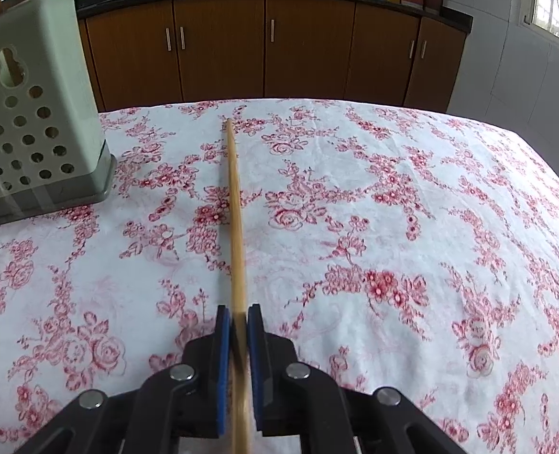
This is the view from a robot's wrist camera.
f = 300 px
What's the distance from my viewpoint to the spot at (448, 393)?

0.107 m

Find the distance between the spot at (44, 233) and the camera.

0.147 m

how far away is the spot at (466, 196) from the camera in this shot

0.217 m

